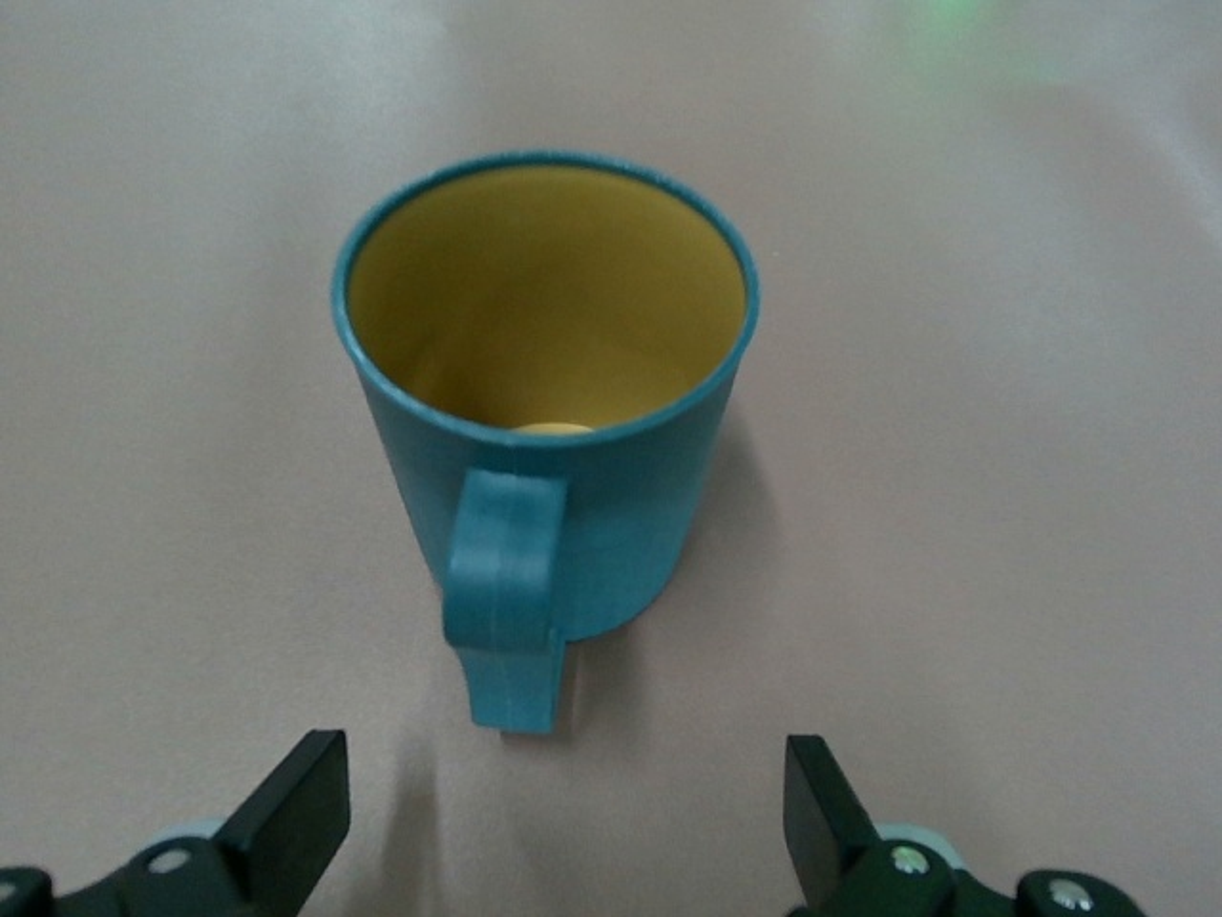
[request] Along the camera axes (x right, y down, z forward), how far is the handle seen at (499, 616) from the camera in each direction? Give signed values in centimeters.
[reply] [-1.9, 2.4, 11.8]
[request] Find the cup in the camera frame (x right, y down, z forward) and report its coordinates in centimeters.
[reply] [-1.9, -4.2, 19.7]
